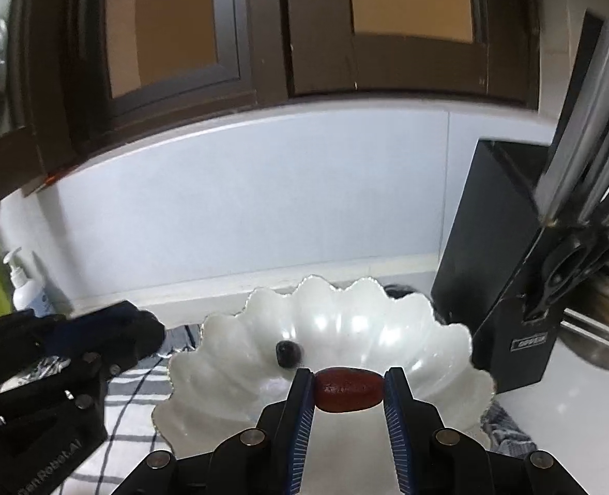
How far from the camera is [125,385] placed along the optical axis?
337mm

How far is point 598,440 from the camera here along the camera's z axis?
0.166 m

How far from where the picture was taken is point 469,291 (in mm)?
269

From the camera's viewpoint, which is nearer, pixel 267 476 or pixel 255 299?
pixel 267 476

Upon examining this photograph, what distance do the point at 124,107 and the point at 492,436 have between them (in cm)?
66.2

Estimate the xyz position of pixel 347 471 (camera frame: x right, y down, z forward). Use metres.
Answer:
(0.030, 0.182, 0.213)

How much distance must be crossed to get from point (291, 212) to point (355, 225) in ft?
0.261

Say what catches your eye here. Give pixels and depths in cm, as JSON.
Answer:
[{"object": "white scalloped bowl", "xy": [396, 318], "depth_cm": 31.5}, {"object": "black knife block", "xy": [515, 266], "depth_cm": 18.7}, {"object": "checked cloth", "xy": [133, 401], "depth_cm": 31.4}, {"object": "oblong red-brown fruit", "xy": [348, 389], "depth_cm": 11.2}, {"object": "small dark fruit", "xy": [288, 353], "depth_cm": 32.2}]

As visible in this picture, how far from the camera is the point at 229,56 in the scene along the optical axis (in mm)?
411

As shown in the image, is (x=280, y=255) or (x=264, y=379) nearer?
(x=264, y=379)

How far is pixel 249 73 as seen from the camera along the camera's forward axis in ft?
1.385

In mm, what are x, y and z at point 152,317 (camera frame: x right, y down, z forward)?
(-83, 35, 156)

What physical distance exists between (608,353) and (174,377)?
47.2 cm

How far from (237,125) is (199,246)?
0.157m

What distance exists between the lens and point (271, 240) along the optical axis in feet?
1.285

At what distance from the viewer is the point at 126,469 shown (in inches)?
9.13

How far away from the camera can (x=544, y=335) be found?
22.5cm
